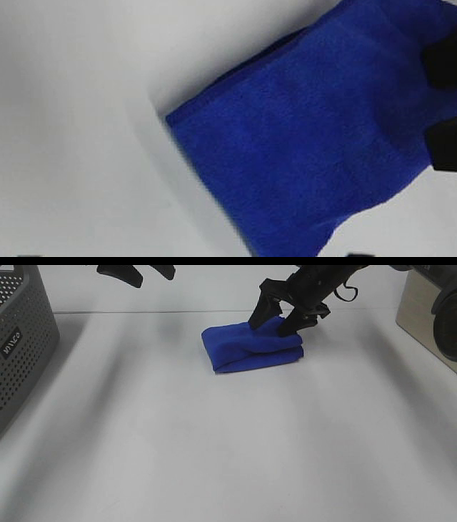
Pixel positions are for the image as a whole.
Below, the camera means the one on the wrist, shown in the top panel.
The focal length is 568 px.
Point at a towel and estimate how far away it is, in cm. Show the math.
Location: (323, 160)
Edge pixels: (292, 35), (399, 192)
Size in the image = sqrt((399 - 292)**2 + (192 - 35)**2) = 190 px
True size ~ 10.2 cm
Depth = focal length * true size / size in the image = 568 * 10.2 / 190 = 30.5 cm
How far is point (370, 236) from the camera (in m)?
0.34
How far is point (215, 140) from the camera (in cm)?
28.6
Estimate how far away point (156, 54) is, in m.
0.30
